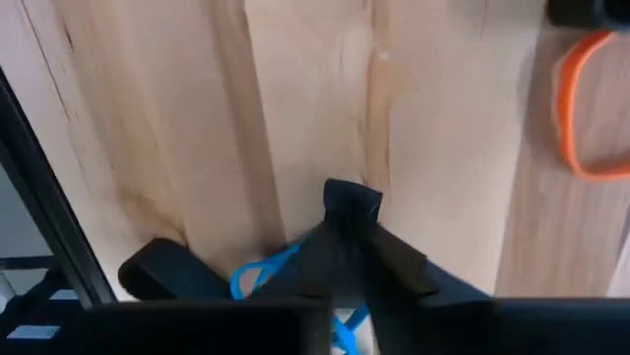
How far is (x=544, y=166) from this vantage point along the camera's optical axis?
10.8cm

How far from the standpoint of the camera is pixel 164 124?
0.379ft

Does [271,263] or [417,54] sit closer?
[417,54]

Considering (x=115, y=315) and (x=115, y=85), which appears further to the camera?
(x=115, y=85)

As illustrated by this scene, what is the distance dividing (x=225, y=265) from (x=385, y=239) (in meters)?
0.08

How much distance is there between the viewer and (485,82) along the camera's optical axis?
0.10 metres

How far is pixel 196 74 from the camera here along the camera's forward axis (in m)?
0.11

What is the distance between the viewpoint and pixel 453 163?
0.11 metres

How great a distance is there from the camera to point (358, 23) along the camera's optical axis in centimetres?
9.5

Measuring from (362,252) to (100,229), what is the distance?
0.12m

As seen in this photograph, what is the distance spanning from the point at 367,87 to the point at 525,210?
74 mm

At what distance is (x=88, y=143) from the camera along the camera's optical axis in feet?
0.40

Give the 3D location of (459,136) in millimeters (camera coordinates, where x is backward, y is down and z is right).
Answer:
(-107, -14, 46)

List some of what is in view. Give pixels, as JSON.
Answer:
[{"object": "blue rubber band", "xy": [262, 277]}, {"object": "orange band", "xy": [581, 109]}]

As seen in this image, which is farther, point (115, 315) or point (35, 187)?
point (35, 187)

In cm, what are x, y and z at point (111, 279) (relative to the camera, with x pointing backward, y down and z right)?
(-15.3, 4.9, -10.1)

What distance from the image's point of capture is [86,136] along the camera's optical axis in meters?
0.12

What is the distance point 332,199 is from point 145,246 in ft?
0.27
